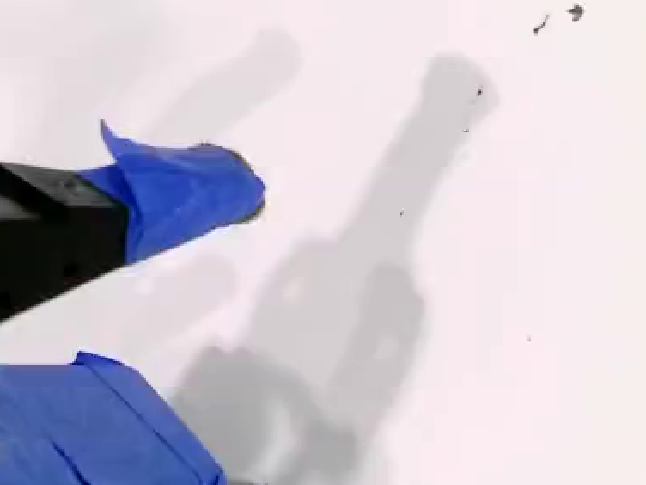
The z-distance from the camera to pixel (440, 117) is 17.7 cm.
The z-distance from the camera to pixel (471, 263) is 16.8 cm.
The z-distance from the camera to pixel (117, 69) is 22.2 cm.
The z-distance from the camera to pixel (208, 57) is 21.2 cm.
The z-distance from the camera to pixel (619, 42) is 16.4 cm.
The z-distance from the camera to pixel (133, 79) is 22.0 cm.
